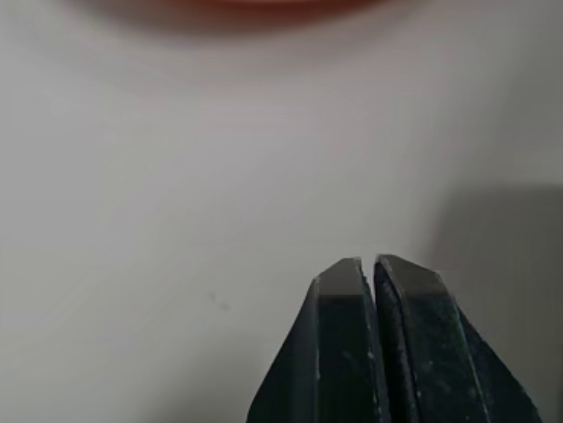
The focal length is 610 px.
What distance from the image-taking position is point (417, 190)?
160 mm

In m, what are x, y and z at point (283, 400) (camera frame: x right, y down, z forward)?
(0.000, 0.021, 0.066)

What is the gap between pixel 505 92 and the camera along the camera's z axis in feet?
0.583

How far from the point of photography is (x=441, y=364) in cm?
6.5

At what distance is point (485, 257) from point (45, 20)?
0.598ft

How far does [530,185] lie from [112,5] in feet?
0.542

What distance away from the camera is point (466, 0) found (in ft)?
0.682

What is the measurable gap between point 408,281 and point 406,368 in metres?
0.016

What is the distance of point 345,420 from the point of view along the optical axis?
0.061m

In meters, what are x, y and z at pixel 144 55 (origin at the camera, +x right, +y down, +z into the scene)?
(-0.047, -0.053, 0.209)

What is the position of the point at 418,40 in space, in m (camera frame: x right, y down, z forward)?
(0.046, -0.057, 0.198)

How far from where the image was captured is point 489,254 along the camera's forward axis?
14.4cm

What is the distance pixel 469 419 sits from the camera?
5.9 centimetres

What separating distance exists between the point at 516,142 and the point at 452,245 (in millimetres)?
40

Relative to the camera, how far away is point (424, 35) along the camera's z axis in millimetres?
199

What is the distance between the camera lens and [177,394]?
130 mm

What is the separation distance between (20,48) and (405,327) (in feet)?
0.652
